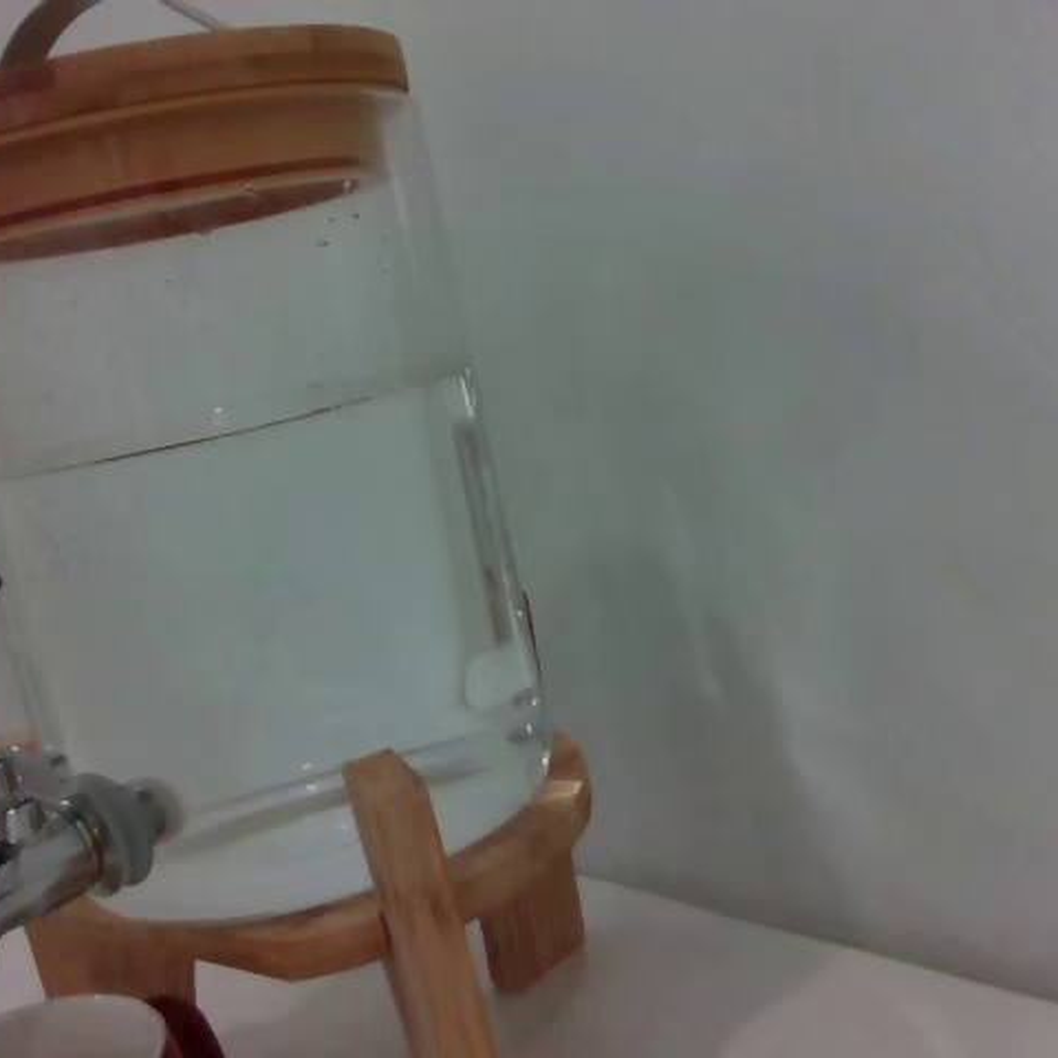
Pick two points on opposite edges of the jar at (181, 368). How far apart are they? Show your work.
Actual size ≈ 21.9 cm
Endpoints: (107, 49), (307, 904)
Apparent size = √((307 - 107)² + (904 - 49)²) = 878 px
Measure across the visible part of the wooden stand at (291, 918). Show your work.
Actual size ≈ 19.3 cm
Endpoints: (31, 944), (577, 890)
Apparent size = √((577 - 31)² + (944 - 890)²) = 549 px
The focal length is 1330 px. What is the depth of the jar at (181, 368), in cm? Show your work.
Distance from the camera = focal length · actual size / apparent size = 1330 · 21.9 / 878 = 33.2 cm
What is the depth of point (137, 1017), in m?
0.358
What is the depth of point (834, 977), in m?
0.466
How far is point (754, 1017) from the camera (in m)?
0.452
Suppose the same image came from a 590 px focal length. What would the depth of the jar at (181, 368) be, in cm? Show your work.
Distance from the camera = focal length · actual size / apparent size = 590 · 21.9 / 878 = 14.7 cm
